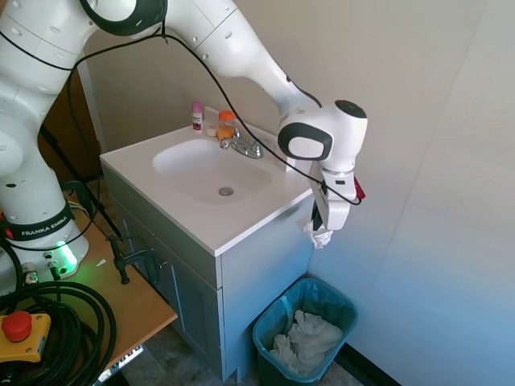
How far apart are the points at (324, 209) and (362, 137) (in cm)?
17.5
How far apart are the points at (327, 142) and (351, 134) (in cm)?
4.7
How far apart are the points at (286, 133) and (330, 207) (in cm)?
18.2
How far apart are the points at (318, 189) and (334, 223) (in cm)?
10.6
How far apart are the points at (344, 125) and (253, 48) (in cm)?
21.7
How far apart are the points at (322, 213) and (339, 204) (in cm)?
6.6
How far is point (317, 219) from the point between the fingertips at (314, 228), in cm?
5.4
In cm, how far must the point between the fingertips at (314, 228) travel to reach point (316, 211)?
6.9
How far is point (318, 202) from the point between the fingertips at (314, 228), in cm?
11.1
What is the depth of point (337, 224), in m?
0.687
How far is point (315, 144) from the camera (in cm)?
61.6
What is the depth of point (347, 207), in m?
0.668
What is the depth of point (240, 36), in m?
0.518
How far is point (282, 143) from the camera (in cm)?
63.4
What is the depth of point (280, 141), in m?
0.636
